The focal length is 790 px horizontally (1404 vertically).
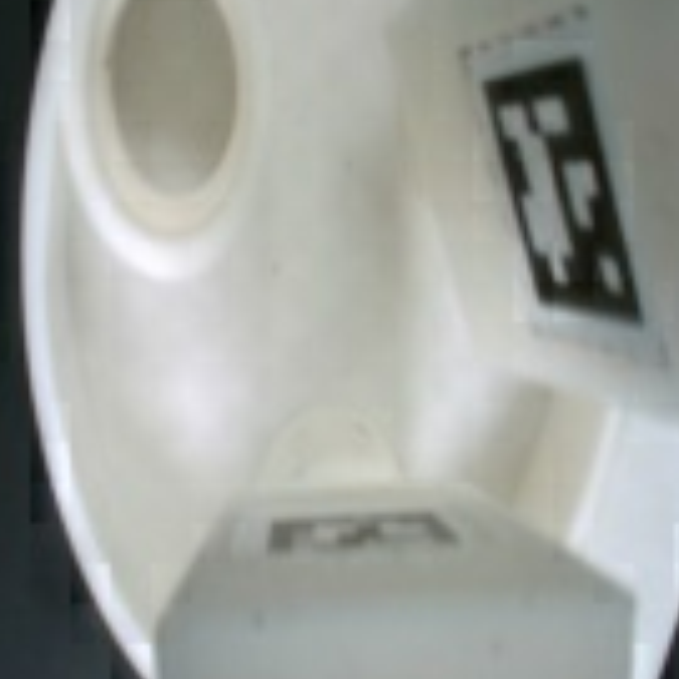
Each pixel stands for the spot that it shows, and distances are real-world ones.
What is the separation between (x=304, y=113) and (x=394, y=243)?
0.88 inches

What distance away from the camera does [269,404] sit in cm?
15.2

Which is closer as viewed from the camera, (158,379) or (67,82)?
(67,82)

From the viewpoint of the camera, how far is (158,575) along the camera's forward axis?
0.14 metres

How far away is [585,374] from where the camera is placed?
114 mm

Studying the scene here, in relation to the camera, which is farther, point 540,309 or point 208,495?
point 208,495

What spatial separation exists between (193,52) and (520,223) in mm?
62

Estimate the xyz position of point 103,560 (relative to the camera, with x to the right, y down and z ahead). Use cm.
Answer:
(-4.0, 2.1, 13.2)

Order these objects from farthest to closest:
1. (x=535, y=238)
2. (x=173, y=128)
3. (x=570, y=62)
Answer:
(x=173, y=128) → (x=535, y=238) → (x=570, y=62)

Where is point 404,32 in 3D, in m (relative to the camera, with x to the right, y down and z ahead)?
(0.011, -0.030, 0.139)

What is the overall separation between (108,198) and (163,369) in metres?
0.02

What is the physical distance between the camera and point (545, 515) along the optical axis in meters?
0.15

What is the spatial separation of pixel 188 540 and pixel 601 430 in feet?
0.26

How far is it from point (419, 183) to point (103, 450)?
6.6cm

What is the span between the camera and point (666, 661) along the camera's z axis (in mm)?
183

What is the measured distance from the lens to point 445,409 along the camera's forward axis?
0.16 meters

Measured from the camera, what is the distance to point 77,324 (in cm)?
14.0

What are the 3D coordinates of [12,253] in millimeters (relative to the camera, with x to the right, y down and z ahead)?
(-62, -9, 150)

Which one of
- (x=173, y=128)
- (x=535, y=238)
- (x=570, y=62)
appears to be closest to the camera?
(x=570, y=62)

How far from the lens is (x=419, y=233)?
154mm

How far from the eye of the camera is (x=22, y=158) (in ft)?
0.49

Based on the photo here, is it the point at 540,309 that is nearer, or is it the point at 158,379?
the point at 540,309

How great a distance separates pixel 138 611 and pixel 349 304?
0.05m
